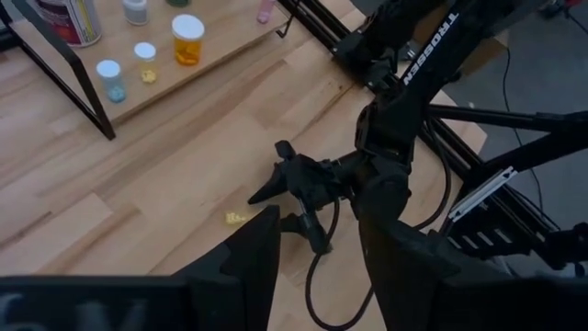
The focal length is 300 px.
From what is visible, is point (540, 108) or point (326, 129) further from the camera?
point (540, 108)

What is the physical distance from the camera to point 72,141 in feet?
1.390

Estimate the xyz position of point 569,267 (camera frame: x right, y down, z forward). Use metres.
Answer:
(0.706, 0.254, 0.762)

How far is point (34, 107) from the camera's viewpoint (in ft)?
1.387

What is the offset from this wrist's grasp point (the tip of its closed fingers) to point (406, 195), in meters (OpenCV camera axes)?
(0.122, 0.013, 0.246)

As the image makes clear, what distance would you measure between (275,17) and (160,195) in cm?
40.9

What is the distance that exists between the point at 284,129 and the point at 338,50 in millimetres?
239

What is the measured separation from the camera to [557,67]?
305.4cm

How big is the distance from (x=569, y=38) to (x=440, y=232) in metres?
4.366

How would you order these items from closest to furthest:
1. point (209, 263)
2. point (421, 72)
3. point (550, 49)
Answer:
1. point (209, 263)
2. point (421, 72)
3. point (550, 49)

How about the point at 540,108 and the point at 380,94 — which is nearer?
the point at 380,94

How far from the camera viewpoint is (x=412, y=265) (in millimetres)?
67

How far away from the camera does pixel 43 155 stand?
1.329 ft

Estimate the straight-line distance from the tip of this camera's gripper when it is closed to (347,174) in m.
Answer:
0.313

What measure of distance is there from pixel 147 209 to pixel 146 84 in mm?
188

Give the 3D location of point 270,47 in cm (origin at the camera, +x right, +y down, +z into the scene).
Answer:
(-5.3, -25.3, 62.0)

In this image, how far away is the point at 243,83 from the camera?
0.563 m

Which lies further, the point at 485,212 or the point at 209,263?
the point at 485,212

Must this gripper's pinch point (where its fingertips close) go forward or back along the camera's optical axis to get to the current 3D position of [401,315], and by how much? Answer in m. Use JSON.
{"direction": "back", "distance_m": 0.035}

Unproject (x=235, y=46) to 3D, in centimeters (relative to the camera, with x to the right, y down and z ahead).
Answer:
(-10.8, -22.0, 53.4)

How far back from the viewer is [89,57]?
1.422 feet

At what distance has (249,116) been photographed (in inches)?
21.32

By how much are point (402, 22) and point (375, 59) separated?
0.317 feet

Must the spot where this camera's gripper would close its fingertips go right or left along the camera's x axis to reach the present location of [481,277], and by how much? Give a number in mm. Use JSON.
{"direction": "right", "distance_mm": 27}

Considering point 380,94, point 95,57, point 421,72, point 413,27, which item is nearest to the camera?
point 421,72

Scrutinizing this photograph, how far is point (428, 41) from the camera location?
0.344m

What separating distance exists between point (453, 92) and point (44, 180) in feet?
8.260
